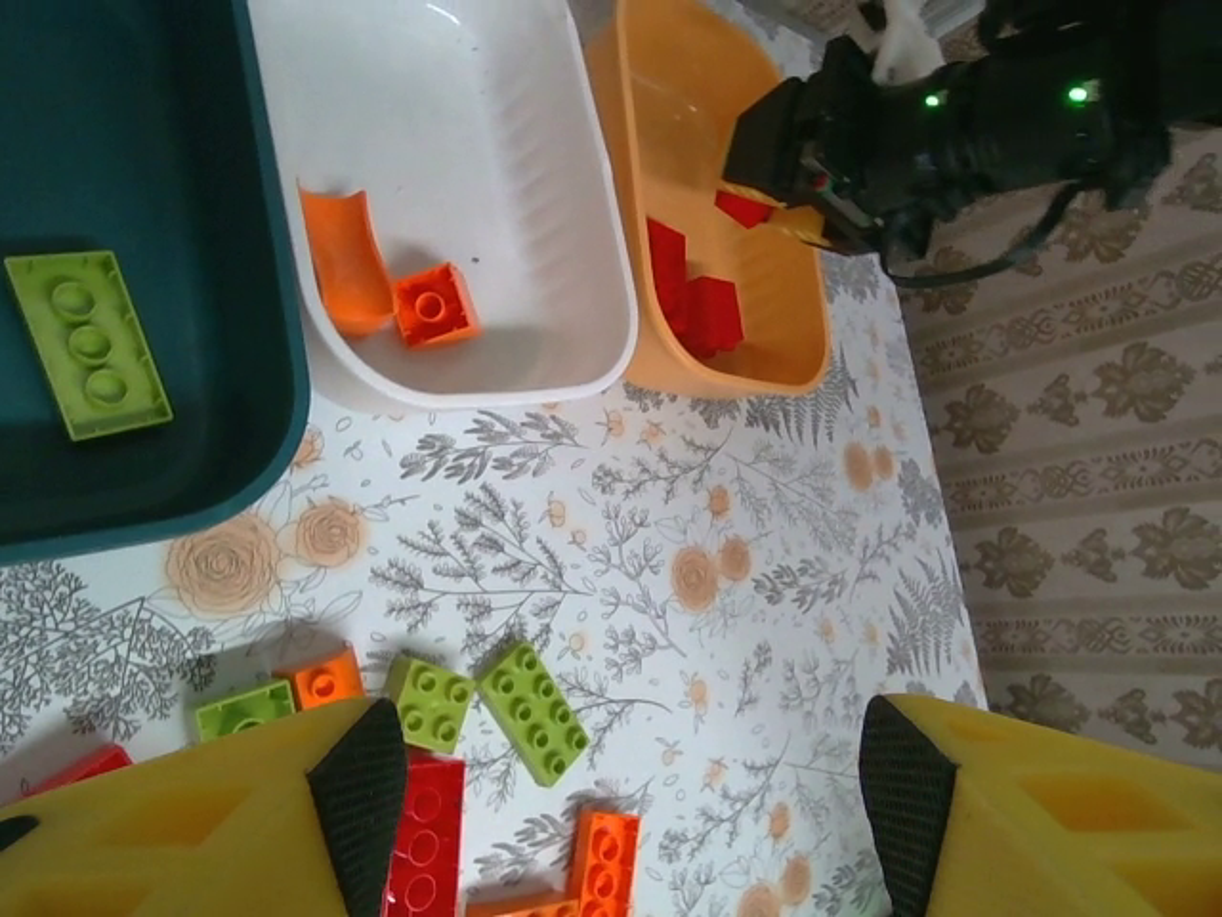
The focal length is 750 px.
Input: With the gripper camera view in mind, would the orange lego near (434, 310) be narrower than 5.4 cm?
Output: yes
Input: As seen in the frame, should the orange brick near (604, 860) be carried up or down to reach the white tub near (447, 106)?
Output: up
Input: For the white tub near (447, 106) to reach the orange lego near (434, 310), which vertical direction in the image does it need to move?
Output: down
